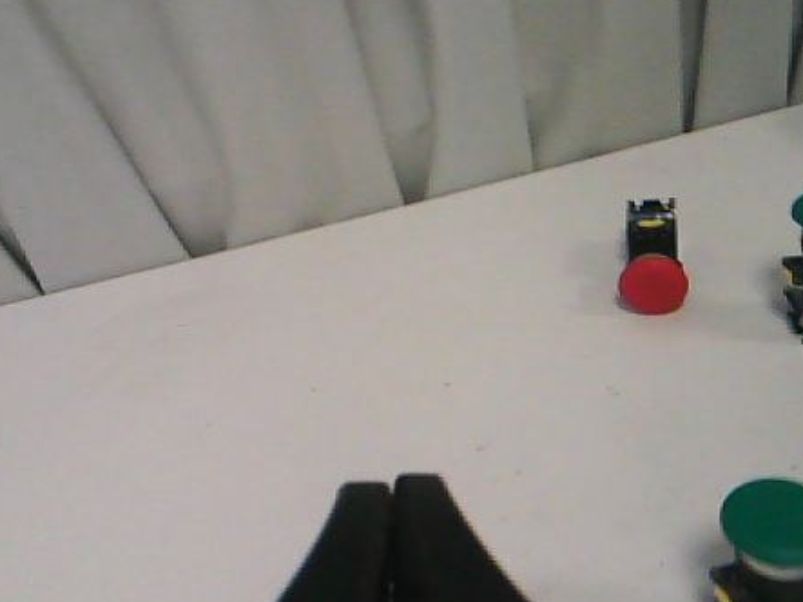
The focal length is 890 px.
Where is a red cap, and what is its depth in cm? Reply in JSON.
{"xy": [653, 283], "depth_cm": 50.0}
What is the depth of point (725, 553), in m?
0.377
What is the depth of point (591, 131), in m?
0.666
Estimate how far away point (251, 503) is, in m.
0.446
